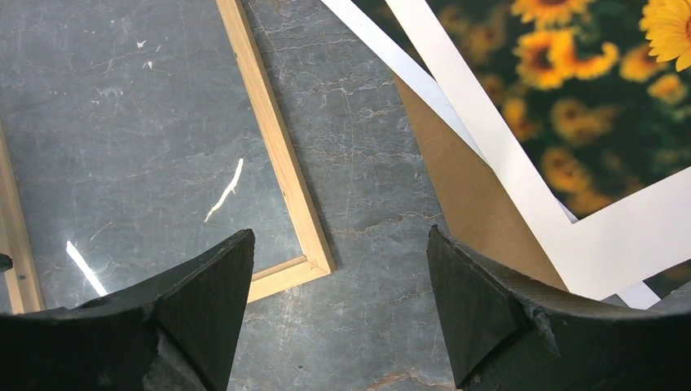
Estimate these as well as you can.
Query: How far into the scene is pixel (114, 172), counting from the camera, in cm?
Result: 34.9
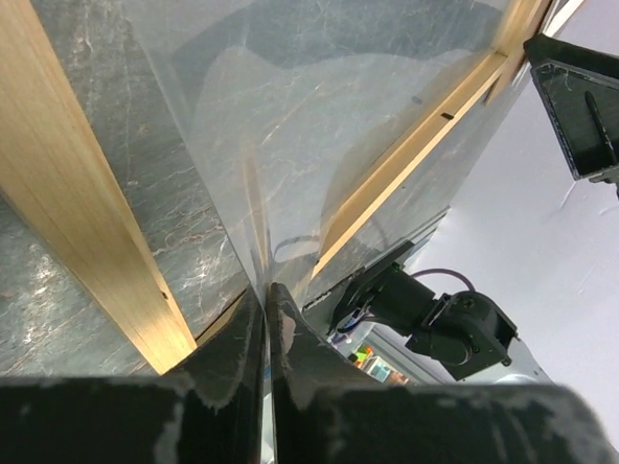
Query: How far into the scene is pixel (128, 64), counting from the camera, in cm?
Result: 9.2
